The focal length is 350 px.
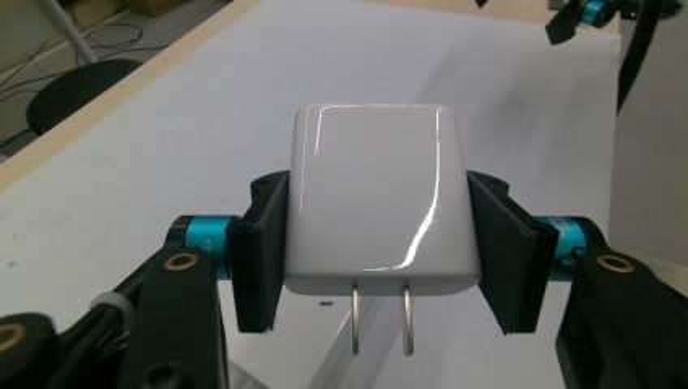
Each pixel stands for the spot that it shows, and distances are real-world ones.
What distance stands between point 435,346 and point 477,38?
15.17 inches

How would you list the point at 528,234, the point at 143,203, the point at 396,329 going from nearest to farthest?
the point at 528,234, the point at 396,329, the point at 143,203

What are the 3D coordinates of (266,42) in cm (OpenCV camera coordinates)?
(-10.6, -20.8, 48.0)

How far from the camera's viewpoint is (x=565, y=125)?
13.04 inches

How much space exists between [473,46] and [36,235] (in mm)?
496

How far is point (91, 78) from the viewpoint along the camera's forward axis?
2.847 ft

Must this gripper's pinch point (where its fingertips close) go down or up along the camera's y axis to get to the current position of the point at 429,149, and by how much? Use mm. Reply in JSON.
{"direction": "up", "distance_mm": 19}

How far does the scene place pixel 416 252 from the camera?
75 millimetres

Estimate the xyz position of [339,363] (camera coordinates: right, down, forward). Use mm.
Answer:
(-3, 104, 216)

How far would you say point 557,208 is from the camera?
27.4 centimetres

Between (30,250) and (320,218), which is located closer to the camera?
(320,218)

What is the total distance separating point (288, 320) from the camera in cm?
20.6

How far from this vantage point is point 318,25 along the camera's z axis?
50.2 centimetres

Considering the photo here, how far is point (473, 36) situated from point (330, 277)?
1.522ft

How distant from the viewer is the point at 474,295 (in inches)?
9.27

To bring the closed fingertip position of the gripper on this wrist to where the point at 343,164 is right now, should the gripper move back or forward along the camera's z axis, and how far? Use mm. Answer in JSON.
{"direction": "back", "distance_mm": 28}

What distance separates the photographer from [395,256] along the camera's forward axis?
0.075m

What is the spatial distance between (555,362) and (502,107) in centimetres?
24.1

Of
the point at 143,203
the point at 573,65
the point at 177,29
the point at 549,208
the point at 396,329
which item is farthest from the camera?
the point at 177,29

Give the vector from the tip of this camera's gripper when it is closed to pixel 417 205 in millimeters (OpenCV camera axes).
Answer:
(7, -5, -33)

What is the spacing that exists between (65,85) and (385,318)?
1.014m

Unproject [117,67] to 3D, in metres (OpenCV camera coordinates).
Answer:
(-0.575, -0.324, 0.886)

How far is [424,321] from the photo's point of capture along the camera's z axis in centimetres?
22.8

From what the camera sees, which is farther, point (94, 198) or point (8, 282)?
point (94, 198)

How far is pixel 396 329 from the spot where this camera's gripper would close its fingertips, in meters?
0.140

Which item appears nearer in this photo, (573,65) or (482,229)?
(482,229)

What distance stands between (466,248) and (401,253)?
0.014 m
